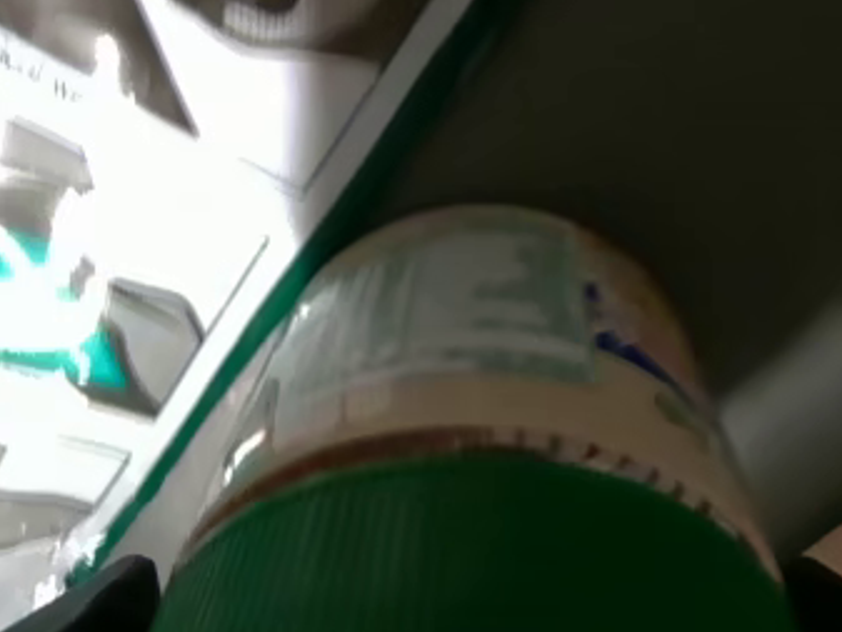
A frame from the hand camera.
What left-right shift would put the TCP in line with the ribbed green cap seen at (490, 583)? right 0.003 m
